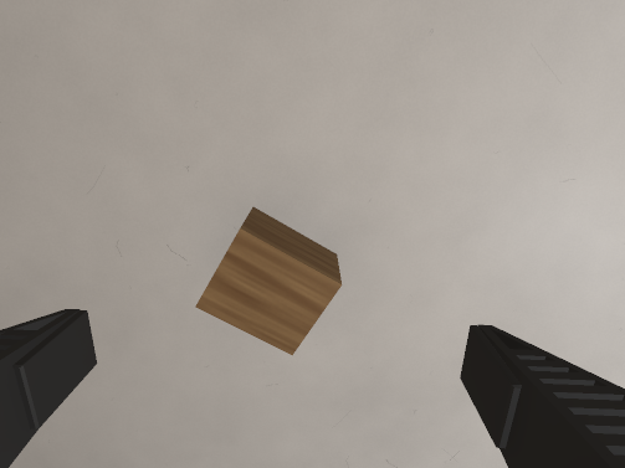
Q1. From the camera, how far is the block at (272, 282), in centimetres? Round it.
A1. 13cm from the camera.

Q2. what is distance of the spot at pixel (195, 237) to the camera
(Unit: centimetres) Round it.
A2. Roughly 16cm from the viewpoint.

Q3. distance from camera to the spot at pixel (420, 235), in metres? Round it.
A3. Estimated at 0.16m.

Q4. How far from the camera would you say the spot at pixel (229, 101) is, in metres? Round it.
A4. It's roughly 0.14m from the lens.

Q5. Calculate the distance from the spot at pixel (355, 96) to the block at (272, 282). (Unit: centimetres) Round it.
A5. My estimate is 8cm.

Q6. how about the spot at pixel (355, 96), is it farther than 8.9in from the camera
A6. no

